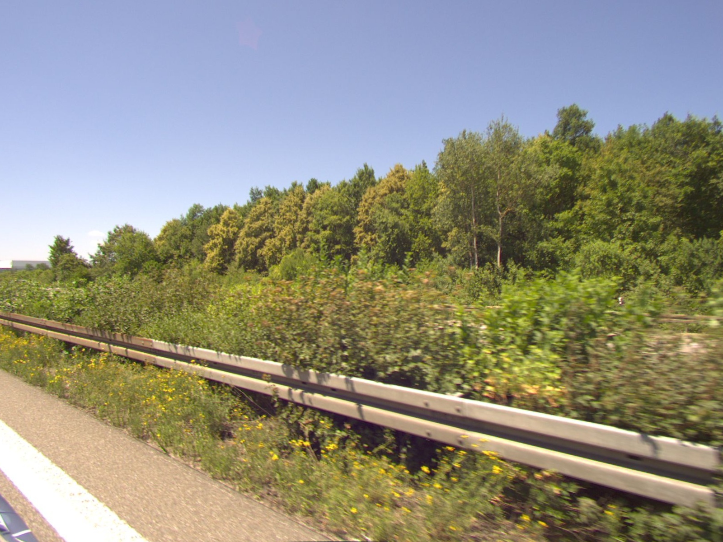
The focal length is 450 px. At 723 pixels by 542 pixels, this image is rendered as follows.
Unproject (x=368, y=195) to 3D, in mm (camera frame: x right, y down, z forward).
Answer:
(716, -7517, 46220)

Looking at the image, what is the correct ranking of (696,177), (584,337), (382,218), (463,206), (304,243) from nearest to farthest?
(584,337)
(463,206)
(696,177)
(382,218)
(304,243)

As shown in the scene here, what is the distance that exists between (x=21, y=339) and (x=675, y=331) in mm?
10982

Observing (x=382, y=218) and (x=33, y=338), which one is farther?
(x=382, y=218)

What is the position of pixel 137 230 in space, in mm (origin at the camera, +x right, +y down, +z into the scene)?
(-36147, -6372, 71107)

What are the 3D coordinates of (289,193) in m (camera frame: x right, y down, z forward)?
(-9.73, -10.11, 59.92)

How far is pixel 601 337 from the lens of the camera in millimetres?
2838

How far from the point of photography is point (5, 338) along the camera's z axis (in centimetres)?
871

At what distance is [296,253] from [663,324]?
1883 inches

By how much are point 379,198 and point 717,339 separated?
43872 millimetres

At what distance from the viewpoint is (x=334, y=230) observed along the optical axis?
51.0m

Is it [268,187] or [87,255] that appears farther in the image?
[87,255]

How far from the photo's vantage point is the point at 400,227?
40.3 meters

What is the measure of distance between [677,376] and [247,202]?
63974mm

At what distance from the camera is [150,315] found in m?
6.71

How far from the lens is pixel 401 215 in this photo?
42859 millimetres

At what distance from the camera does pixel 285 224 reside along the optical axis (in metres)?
54.0

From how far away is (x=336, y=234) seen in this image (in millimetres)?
49651

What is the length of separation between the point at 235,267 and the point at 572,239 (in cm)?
4084

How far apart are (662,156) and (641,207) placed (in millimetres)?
13509

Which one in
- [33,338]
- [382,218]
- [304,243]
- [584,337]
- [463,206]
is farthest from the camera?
[304,243]

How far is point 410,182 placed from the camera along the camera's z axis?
140ft

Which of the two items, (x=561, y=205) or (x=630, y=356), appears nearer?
(x=630, y=356)
